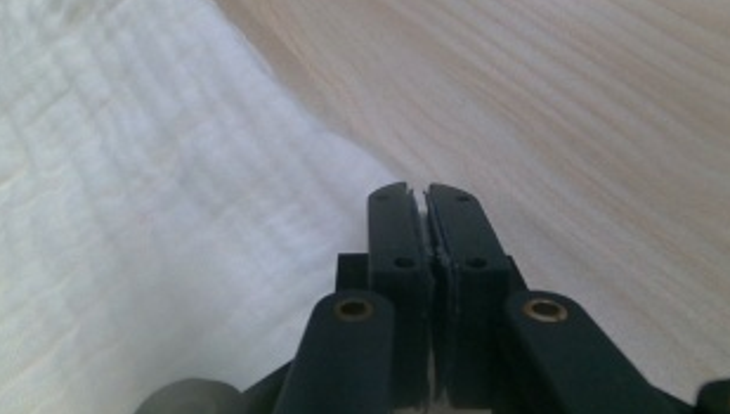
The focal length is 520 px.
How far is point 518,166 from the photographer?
0.12 meters

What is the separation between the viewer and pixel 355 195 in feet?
0.34

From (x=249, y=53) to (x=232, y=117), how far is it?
0.081ft

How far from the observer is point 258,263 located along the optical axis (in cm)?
10.0

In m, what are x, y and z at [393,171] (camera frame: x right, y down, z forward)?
(0.007, -0.009, 0.124)

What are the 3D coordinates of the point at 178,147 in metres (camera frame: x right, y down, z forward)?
(-0.050, -0.016, 0.138)

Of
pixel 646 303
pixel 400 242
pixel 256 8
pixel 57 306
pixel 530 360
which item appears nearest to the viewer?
pixel 530 360

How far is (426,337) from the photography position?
7.6cm

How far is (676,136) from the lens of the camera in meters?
0.12

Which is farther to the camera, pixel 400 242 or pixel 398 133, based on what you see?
pixel 398 133

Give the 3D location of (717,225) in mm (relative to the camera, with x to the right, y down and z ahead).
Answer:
(73, 4, 105)

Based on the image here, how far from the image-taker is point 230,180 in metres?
0.13

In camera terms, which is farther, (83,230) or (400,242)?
(83,230)

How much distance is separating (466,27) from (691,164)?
0.222 ft

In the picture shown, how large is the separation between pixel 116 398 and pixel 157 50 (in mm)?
102

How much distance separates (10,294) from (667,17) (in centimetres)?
18.1

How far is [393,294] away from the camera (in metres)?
0.07

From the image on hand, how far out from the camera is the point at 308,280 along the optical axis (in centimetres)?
9.5

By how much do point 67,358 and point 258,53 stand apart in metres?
0.10

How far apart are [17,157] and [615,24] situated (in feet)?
0.56

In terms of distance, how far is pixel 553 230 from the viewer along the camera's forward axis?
111mm

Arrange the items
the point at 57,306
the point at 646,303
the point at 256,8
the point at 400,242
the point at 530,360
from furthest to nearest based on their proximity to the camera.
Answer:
1. the point at 256,8
2. the point at 57,306
3. the point at 646,303
4. the point at 400,242
5. the point at 530,360

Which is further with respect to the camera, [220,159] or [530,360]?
[220,159]
